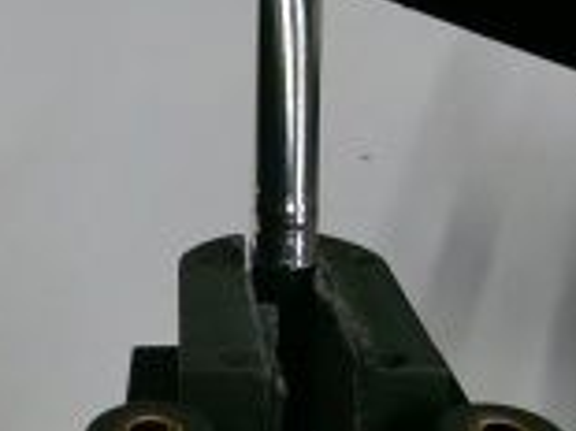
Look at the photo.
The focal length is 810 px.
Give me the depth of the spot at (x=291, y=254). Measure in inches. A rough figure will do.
About 4in.
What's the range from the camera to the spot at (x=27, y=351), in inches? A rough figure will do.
About 11in.
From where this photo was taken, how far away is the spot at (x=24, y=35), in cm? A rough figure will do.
About 40cm.
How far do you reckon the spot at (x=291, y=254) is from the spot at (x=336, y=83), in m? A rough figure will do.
About 0.35m.
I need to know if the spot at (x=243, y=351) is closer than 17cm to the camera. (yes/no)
Yes.
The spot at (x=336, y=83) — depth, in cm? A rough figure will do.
About 44cm.
